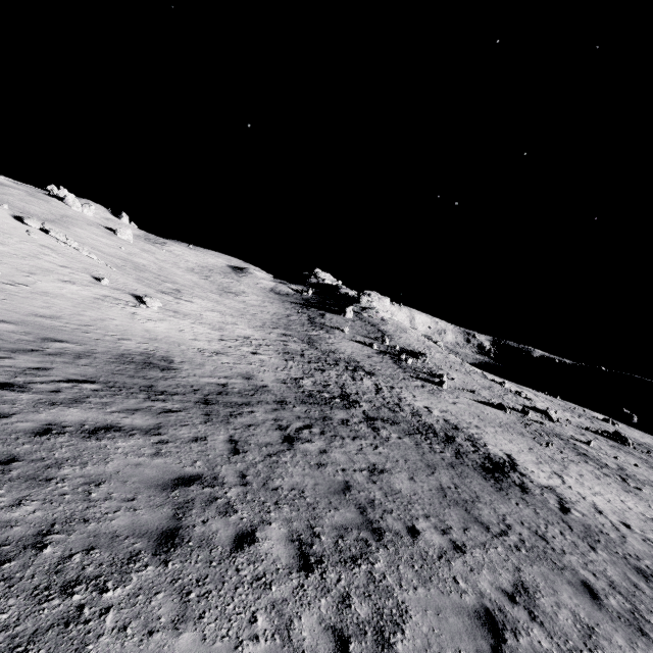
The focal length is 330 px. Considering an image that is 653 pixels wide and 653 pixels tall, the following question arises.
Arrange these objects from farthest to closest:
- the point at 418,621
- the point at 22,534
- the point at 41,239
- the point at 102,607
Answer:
1. the point at 41,239
2. the point at 418,621
3. the point at 22,534
4. the point at 102,607

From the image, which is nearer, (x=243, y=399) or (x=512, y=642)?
(x=512, y=642)

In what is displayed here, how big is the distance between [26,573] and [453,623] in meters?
5.68

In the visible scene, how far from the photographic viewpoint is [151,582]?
3939mm

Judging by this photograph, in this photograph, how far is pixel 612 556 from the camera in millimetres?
10125

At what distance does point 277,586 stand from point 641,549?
14.6m

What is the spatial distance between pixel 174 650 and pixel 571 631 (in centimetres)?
672

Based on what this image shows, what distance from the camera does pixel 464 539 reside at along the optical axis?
25.9 feet

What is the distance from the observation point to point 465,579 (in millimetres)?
6258

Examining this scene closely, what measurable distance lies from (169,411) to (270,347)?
22298 millimetres

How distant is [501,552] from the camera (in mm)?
7836

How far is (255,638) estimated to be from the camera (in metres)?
3.66

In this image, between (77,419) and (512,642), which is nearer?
(512,642)

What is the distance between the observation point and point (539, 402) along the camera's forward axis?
61750mm

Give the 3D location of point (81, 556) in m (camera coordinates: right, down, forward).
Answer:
(-3.00, 2.81, 3.99)

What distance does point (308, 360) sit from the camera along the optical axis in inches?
1262

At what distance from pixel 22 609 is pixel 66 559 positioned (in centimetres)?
73

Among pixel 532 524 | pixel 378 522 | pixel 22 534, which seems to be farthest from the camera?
pixel 532 524

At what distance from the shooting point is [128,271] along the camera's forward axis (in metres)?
36.2

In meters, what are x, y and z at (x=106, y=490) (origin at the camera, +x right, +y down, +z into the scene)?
(-3.66, 2.73, 5.44)

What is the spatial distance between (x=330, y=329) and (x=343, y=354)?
21.9m

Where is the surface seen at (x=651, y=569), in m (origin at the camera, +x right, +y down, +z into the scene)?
(10.09, 7.55, 10.13)

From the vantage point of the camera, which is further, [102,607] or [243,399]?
[243,399]
